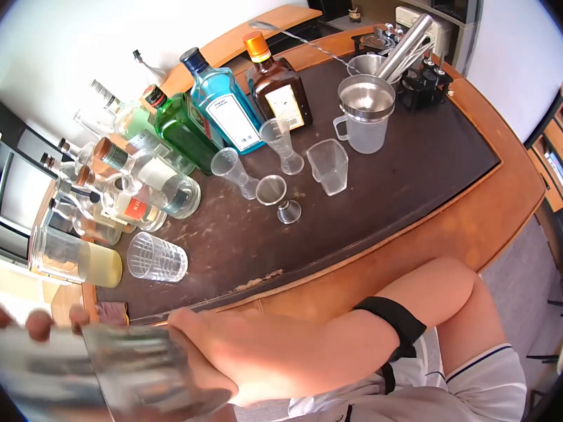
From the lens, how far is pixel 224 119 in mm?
327

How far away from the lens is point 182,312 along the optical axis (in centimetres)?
13.7

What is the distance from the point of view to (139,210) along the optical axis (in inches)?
14.70

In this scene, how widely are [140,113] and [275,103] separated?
24.7cm

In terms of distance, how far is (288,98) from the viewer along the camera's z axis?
0.327 meters

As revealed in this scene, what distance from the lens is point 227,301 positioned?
13.15 inches

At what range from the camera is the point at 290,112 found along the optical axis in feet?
1.169

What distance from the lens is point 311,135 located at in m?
0.401

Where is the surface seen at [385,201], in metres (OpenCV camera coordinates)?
(0.170, -0.014, 0.324)

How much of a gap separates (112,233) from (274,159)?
49.2 centimetres

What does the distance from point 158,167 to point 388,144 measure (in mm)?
508

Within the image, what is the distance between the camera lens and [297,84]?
1.014ft

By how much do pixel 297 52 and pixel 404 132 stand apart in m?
0.375

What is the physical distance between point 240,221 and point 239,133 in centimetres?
16.0

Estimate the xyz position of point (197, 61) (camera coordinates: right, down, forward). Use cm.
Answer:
(-12.1, -21.5, 23.9)

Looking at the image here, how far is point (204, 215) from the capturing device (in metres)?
0.414

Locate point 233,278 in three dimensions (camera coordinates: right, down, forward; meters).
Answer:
(-0.081, 0.115, 0.345)
